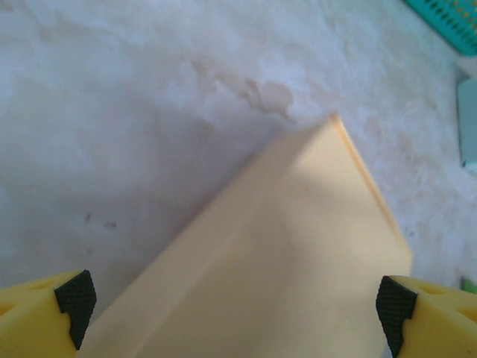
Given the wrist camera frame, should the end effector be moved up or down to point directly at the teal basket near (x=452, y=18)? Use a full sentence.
To line up on the teal basket, the camera view shows the gripper should go up.
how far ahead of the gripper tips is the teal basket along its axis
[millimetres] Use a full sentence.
Looking down the gripper's axis, the fingertips are behind the teal basket by 297 millimetres.
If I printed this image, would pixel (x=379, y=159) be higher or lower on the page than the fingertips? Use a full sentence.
In the image, pixel (x=379, y=159) appears higher than the fingertips.
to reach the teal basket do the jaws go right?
Yes.
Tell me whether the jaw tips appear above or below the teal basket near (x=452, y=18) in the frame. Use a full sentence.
The jaw tips appear below the teal basket near (x=452, y=18) in the frame.
